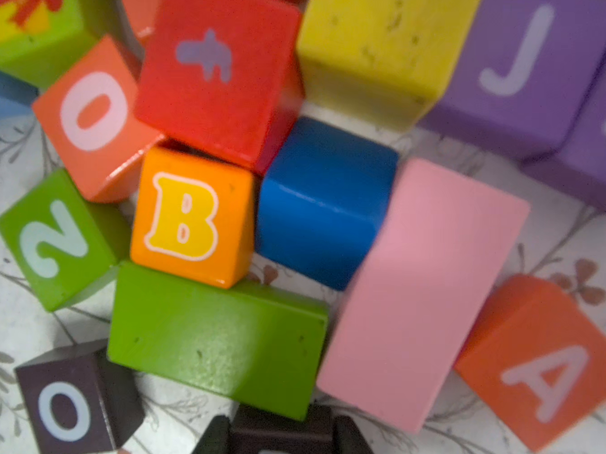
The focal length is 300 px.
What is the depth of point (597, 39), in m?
0.065
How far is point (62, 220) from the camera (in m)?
0.089
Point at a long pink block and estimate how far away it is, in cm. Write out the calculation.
Location: (420, 287)
Endpoints: (361, 408), (470, 179)
Apparent size = √((470 - 361)² + (408 - 179)²) = 254 px
Real size ≈ 6.1 cm
Depth = focal length × real size / apparent size = 300 × 6.1 / 254 = 7.2 cm
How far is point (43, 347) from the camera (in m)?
0.113
